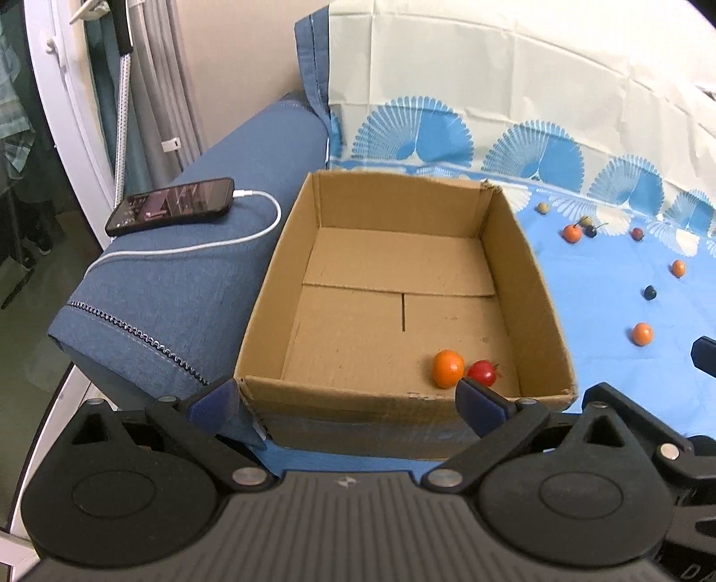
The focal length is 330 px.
the surface at (500, 340) distance from lens: 0.38 m
the surface at (615, 331) distance from lens: 0.40 m
the surface at (507, 204) distance from lens: 0.41 m
the surface at (187, 409) distance from lens: 0.09 m
